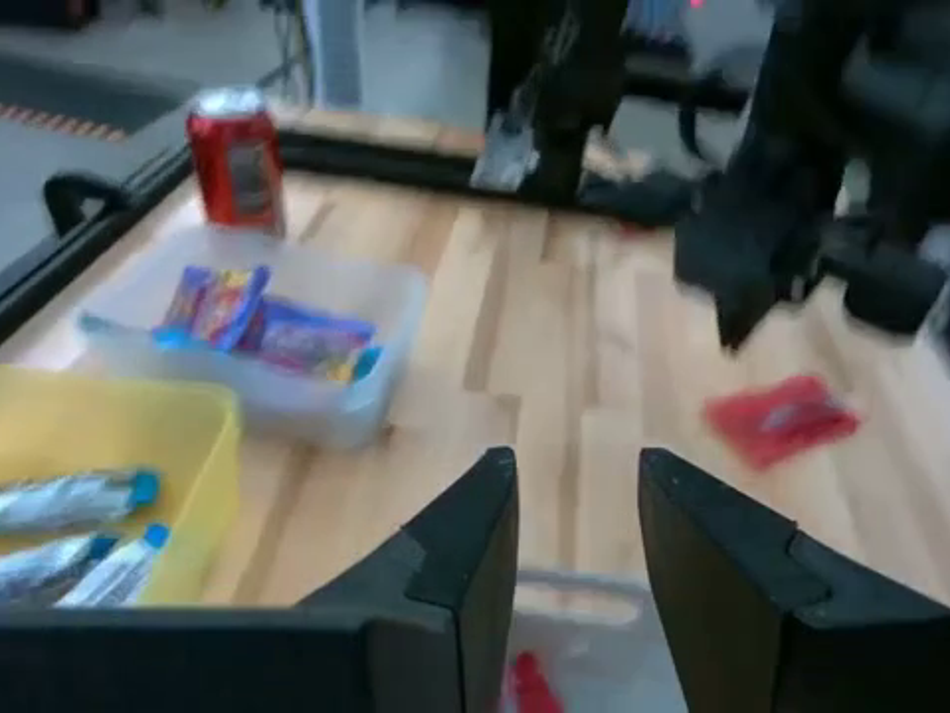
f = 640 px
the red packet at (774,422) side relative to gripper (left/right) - Right.
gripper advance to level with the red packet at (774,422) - 0.325m.
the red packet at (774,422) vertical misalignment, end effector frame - Down 0.144m.
